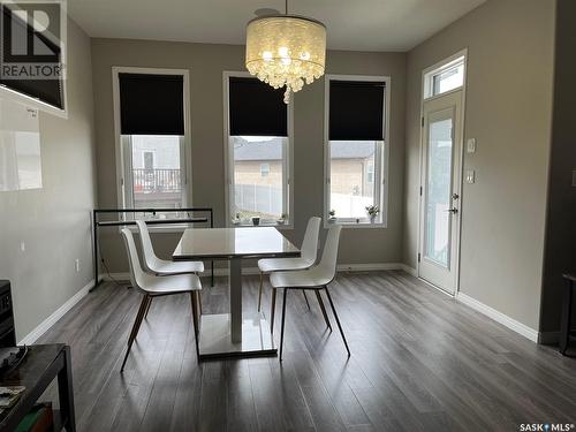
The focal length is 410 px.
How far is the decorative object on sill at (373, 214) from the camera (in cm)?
533.2
